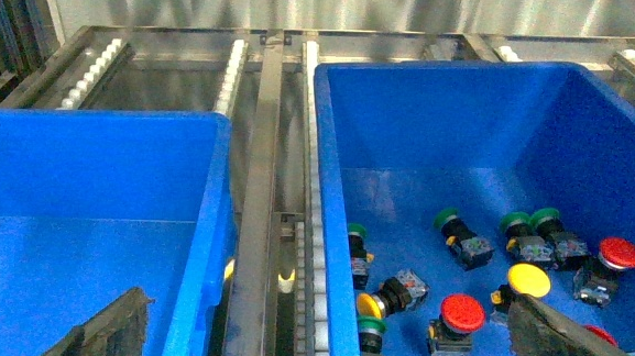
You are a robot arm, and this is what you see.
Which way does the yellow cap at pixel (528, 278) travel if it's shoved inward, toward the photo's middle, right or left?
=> left
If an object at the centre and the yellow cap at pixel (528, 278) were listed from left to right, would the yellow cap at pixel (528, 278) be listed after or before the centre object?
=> after
